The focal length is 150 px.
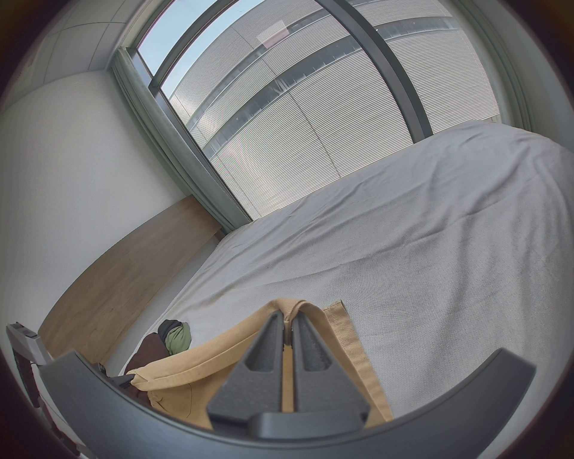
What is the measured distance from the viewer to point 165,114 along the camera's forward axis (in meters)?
0.846

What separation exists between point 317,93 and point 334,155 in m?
0.406

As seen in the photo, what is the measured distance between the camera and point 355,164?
904 mm

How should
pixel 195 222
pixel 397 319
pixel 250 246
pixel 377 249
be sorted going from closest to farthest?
pixel 397 319 < pixel 377 249 < pixel 250 246 < pixel 195 222

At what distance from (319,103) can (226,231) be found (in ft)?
3.900

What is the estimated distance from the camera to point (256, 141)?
97.5 cm

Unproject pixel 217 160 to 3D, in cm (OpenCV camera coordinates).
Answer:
(-54.6, -54.4, 111.3)

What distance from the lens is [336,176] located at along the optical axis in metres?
0.972

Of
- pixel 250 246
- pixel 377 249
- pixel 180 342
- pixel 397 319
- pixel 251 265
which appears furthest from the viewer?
pixel 250 246

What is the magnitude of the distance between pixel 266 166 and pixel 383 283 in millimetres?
1033

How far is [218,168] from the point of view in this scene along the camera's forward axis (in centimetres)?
114.1

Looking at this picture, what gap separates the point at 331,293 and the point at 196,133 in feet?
4.742

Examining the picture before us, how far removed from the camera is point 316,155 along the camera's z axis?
3.079 feet

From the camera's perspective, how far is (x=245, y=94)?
81.9cm

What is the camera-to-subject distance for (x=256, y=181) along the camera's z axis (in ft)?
3.693

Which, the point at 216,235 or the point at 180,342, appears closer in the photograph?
the point at 180,342

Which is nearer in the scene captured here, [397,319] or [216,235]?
[397,319]

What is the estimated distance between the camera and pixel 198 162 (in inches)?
40.34

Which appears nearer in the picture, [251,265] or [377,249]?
[377,249]

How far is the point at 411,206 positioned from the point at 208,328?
0.633 m

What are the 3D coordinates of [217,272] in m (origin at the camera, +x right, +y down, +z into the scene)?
(-0.329, 0.207, 0.690)

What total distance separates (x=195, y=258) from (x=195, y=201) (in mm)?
476

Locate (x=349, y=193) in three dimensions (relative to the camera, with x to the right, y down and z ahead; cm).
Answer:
(25.2, -14.4, 58.5)
